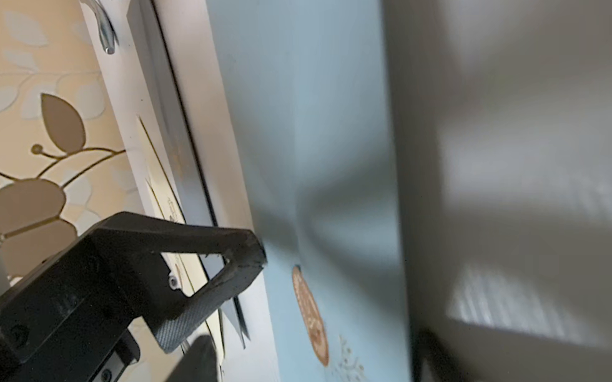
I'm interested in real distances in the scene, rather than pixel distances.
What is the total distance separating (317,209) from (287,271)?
0.05 metres

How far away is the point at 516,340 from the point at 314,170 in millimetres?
58

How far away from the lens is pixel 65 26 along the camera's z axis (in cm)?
75.2

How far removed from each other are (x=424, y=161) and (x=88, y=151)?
822 mm

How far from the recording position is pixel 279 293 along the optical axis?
184 millimetres

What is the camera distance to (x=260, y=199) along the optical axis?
16.4cm

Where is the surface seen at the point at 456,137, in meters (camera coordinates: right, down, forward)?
(0.025, -0.009, 0.070)

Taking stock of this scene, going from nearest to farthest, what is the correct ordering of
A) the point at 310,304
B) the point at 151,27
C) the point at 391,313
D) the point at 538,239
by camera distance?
the point at 538,239, the point at 391,313, the point at 310,304, the point at 151,27

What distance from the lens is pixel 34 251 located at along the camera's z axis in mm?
750

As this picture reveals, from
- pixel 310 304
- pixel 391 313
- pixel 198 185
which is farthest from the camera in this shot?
pixel 198 185

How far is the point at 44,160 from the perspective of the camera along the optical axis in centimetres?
75.0

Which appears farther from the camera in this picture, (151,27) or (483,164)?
(151,27)

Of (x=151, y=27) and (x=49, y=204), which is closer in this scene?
(x=151, y=27)

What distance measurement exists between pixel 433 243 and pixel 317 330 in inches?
3.10

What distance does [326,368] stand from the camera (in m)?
0.16

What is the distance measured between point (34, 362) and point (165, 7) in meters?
0.15

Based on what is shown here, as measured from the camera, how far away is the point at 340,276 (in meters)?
0.12

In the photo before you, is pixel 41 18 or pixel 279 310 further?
pixel 41 18

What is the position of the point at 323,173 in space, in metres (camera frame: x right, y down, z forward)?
(0.005, -0.005, 0.110)

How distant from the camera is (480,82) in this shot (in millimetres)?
60

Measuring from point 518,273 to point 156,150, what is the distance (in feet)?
1.23

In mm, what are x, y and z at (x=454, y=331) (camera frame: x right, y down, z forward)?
(30, 26, 90)

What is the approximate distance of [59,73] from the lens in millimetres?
752
